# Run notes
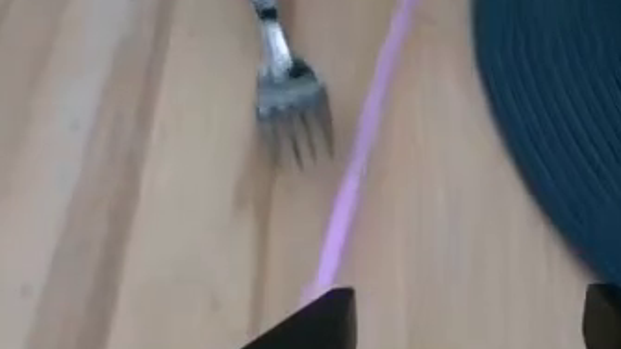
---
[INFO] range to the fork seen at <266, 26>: 246 mm.
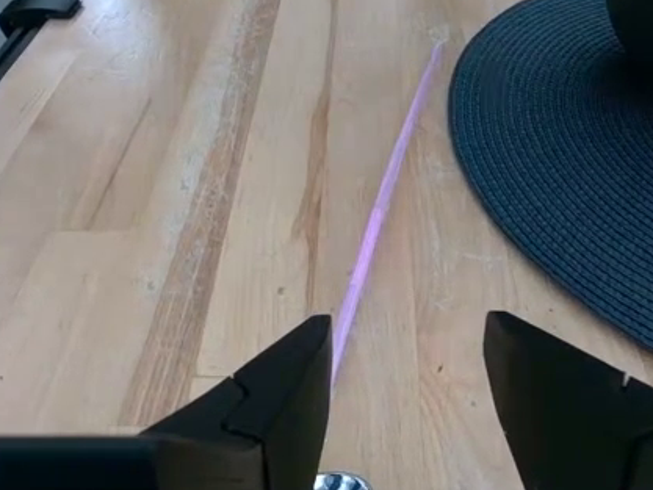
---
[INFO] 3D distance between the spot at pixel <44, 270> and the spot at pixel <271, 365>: 221 mm.
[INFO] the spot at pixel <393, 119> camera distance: 310 mm.
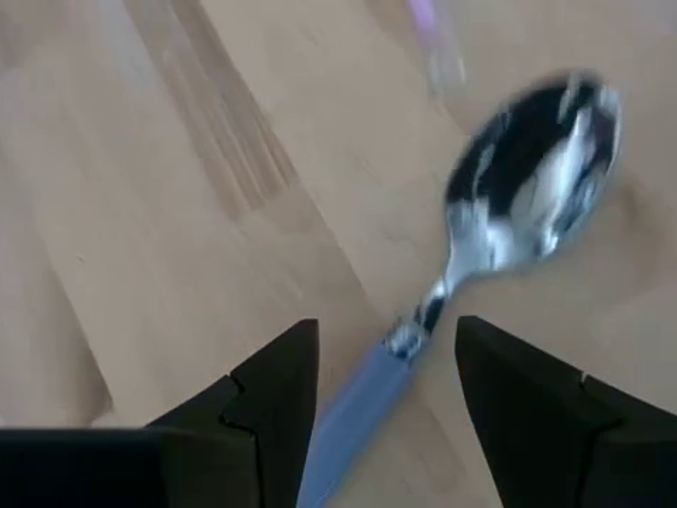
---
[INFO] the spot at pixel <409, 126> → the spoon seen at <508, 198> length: 37 mm.
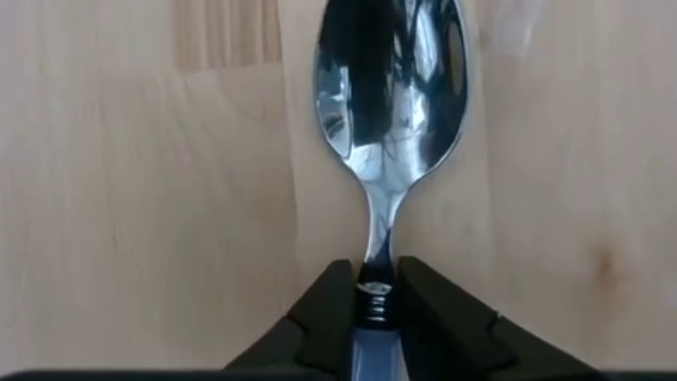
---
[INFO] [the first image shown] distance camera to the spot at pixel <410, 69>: 230 mm.
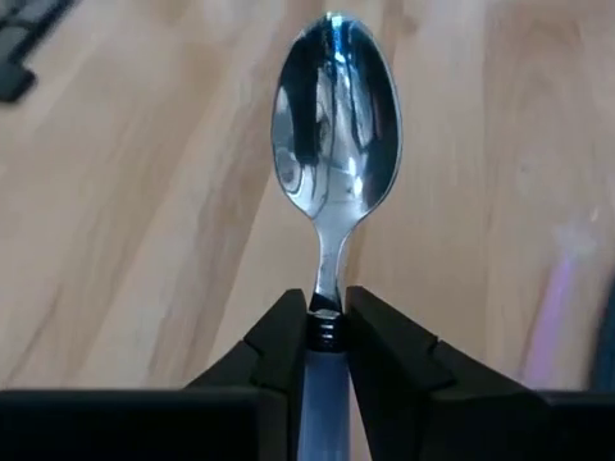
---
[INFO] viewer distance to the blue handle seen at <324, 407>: 103 mm.
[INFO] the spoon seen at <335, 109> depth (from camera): 106 mm.
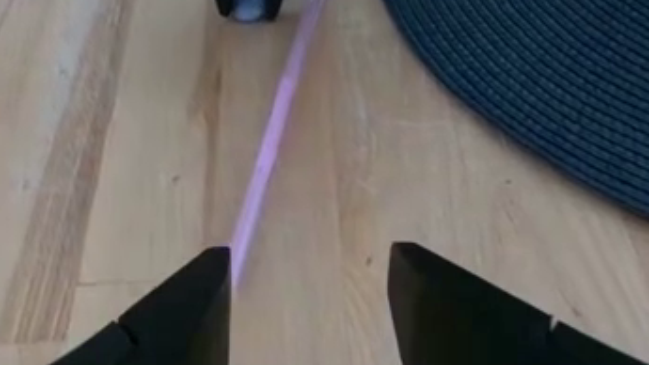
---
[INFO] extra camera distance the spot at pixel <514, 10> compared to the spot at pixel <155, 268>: 62 mm.
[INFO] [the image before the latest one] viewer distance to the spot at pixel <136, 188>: 184 mm.
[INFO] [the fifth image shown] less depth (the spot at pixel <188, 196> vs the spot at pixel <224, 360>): The spot at pixel <224, 360>.
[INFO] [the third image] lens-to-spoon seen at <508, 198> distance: 114 mm.
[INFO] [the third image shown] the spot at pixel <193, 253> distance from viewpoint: 150 mm.
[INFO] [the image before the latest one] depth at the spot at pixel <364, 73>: 105 mm.
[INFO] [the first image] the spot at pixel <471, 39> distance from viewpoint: 232 mm.
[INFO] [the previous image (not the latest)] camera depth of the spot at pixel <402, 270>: 155 mm.
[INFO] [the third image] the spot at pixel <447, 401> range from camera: 129 mm.
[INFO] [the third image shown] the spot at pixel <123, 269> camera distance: 157 mm.
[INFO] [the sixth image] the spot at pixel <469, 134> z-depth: 241 mm.
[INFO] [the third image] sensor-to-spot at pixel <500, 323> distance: 126 mm.
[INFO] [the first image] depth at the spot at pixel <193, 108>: 234 mm.
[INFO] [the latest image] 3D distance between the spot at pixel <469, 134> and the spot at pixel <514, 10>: 71 mm.
